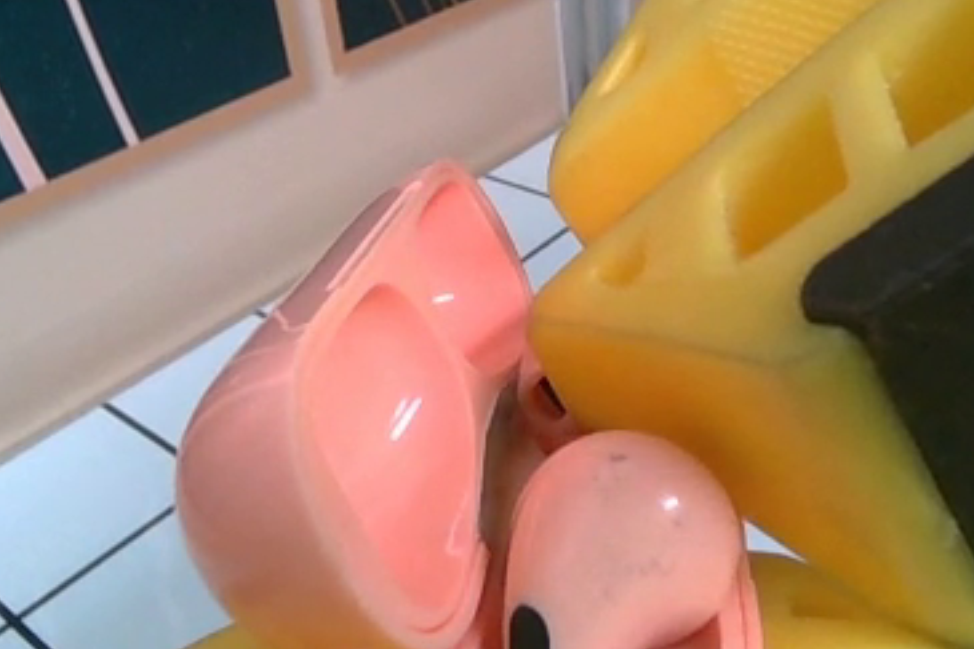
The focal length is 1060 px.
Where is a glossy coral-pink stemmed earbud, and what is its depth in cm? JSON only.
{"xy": [625, 538], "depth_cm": 6.5}
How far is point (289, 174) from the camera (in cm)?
65.5
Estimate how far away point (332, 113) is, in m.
0.671
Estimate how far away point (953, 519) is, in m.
0.060
